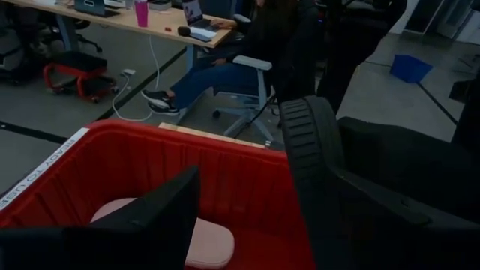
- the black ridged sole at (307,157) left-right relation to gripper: right
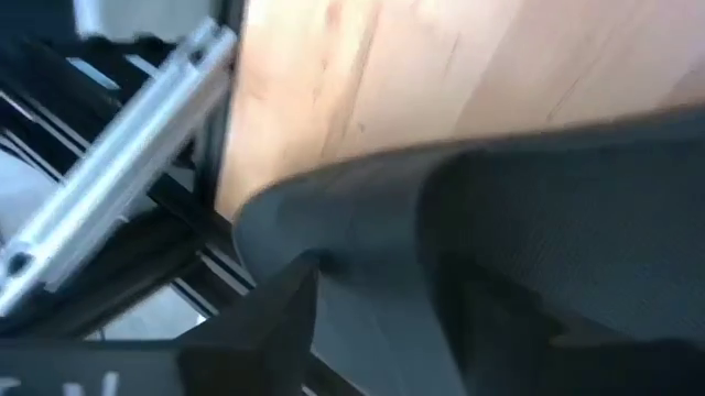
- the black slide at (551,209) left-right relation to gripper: right
